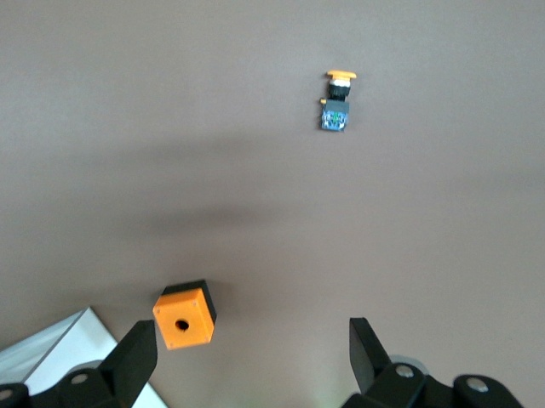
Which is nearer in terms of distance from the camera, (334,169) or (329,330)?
(334,169)

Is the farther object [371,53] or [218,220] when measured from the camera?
[218,220]

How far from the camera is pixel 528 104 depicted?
0.466 m

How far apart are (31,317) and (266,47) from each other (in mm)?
601

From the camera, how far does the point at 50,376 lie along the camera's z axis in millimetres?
439

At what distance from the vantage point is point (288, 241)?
0.531 m

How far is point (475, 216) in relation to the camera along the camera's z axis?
51.7 centimetres

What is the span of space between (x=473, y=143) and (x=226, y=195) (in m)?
0.377

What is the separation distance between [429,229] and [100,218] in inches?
20.67

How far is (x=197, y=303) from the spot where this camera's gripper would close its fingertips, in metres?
0.361

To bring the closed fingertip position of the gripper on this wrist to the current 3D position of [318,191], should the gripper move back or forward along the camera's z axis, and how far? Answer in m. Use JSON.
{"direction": "forward", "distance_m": 0.343}

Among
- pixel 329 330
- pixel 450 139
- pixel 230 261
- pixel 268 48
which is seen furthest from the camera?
pixel 329 330

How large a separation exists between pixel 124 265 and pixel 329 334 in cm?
37.3

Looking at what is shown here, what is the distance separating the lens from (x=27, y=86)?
1.517 feet

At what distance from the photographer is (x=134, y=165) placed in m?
0.496

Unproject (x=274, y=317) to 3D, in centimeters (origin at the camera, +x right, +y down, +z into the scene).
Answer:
(0.0, 19.6, 57.4)

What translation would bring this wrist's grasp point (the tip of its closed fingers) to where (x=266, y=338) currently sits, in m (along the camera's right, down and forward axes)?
(-0.004, 0.179, 0.424)

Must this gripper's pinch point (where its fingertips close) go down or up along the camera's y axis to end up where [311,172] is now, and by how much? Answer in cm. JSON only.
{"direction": "up", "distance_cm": 10.9}

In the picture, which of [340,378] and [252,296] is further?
[340,378]

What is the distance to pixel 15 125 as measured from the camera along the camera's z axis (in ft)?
1.570

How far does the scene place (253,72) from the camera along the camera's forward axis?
1.496 feet

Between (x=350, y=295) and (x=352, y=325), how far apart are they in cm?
41.1

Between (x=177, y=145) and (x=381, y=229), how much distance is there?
34.0 cm

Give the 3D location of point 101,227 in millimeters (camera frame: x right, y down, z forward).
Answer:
(-277, 35, 526)

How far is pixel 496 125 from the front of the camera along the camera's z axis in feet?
1.557

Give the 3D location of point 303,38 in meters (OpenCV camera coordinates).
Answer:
(0.039, -0.226, 0.443)

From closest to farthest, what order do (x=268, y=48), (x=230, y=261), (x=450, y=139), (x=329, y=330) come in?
1. (x=268, y=48)
2. (x=450, y=139)
3. (x=230, y=261)
4. (x=329, y=330)
